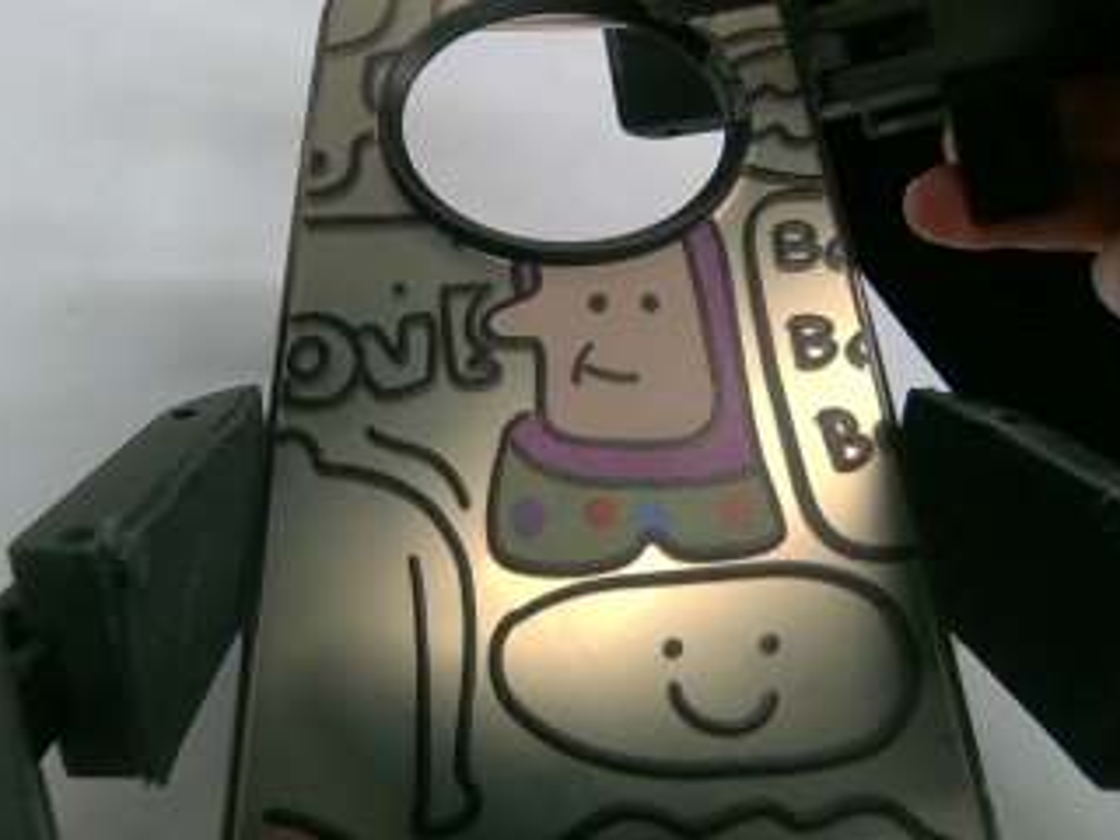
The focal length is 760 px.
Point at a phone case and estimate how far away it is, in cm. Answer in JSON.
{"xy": [596, 638], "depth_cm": 8.0}
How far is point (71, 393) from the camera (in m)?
0.134
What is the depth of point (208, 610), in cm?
7.9
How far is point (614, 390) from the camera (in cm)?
9.0
